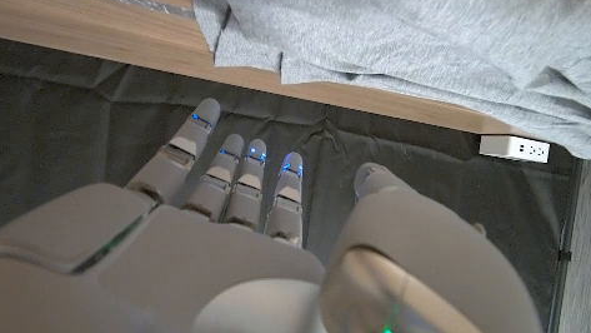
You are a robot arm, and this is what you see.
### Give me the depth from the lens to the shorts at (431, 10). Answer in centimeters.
12.9 cm

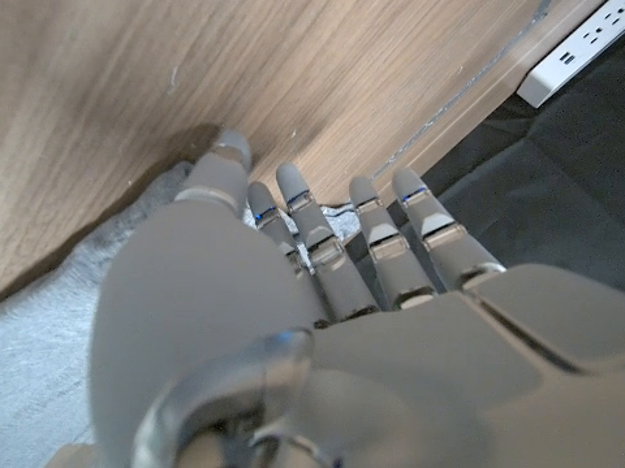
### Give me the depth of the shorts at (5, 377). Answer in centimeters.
15.5 cm

